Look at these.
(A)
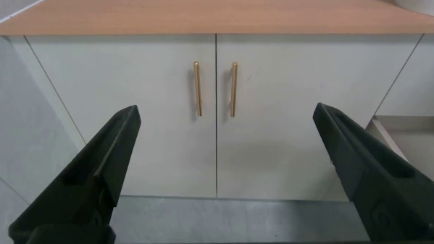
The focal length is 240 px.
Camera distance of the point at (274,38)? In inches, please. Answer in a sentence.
The point at (274,38) sits 19.6 inches from the camera.

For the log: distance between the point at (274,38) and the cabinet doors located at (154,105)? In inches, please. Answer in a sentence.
The 3D distance between the point at (274,38) and the cabinet doors located at (154,105) comes to 13.6 inches.

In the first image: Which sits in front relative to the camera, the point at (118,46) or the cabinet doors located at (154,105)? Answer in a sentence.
Of the point at (118,46) and the cabinet doors located at (154,105), the camera is closer to the point at (118,46).

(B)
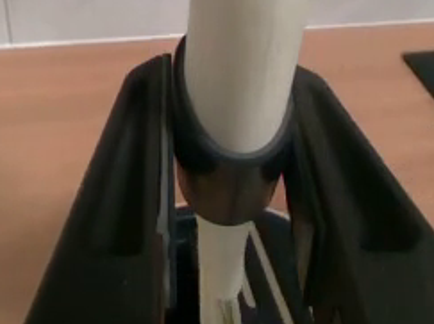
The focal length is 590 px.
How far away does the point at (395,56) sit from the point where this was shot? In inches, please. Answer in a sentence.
The point at (395,56) has a depth from the camera of 28.6 inches.

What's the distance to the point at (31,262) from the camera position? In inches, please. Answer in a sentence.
From the lens, the point at (31,262) is about 20.5 inches away.

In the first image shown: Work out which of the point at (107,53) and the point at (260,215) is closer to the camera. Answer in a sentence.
Between the point at (107,53) and the point at (260,215), the one closer to the camera is the point at (107,53).

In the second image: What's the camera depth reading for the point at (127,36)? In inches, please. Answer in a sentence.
The range from the camera to the point at (127,36) is 30.0 inches.

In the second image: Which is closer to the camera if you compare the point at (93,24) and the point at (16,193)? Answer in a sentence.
Looking at the point at (93,24) and the point at (16,193), what sits nearer the lens is the point at (16,193).

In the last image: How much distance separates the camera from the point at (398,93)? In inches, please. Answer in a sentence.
The photo places the point at (398,93) at a depth of 26.5 inches.

